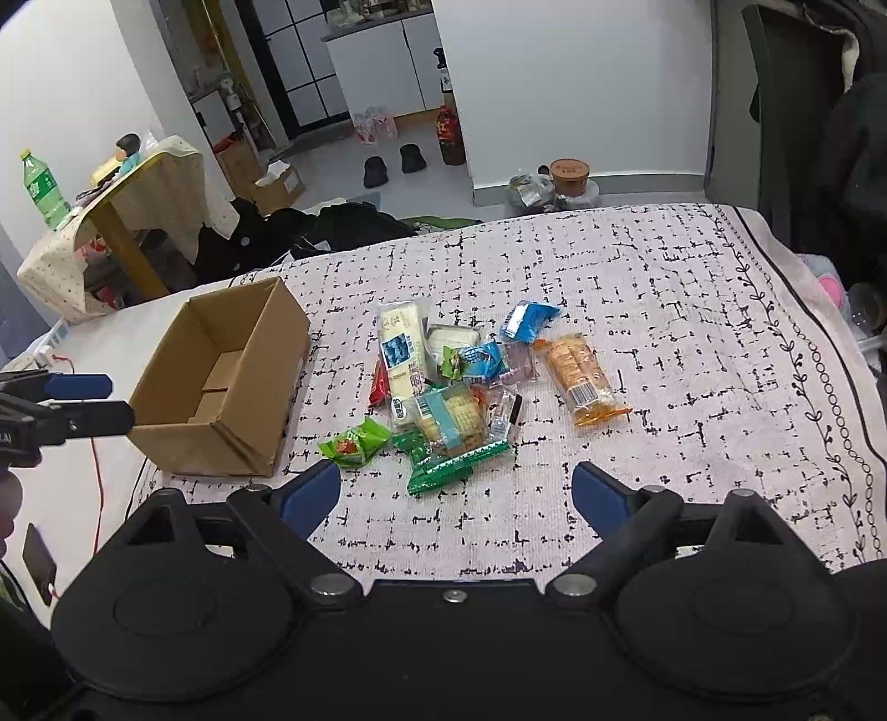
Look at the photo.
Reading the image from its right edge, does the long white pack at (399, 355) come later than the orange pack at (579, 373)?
yes
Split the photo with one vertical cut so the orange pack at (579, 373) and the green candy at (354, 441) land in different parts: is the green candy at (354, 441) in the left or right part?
left
